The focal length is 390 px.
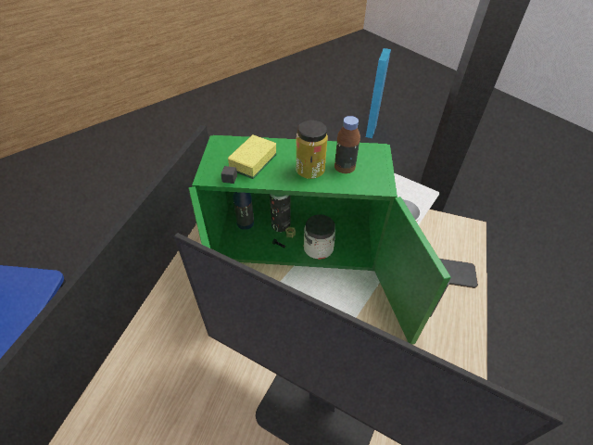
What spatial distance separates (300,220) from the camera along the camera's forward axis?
1.109 metres

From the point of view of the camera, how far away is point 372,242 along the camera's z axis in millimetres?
1015

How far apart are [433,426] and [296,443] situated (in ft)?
0.939

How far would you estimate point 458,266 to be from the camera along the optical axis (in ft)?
3.322

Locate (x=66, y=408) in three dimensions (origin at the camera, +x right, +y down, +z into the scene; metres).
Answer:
(-0.531, 0.429, 0.898)

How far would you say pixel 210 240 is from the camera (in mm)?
963

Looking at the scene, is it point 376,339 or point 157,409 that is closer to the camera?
point 376,339

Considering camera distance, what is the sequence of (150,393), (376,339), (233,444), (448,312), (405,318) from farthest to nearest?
(448,312), (405,318), (150,393), (233,444), (376,339)

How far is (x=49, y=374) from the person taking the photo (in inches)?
32.31

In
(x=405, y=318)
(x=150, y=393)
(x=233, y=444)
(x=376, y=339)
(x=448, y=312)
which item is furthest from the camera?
(x=448, y=312)

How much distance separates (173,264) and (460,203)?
2058 millimetres

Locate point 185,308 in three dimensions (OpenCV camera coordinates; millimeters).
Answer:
(-265, 205, 933)

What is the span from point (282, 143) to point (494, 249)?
5.991ft

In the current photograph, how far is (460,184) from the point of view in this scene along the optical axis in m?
2.645

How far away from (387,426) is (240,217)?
61.3 cm

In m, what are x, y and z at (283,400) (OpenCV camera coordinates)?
(-0.025, 0.359, 0.784)

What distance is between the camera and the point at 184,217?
1.227 m

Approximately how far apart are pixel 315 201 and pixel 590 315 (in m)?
1.791

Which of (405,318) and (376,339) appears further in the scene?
(405,318)

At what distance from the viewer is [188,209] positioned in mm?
1237

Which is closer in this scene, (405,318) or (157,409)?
(157,409)

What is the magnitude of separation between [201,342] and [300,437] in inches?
11.57

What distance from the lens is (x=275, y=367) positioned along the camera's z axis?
28.84 inches
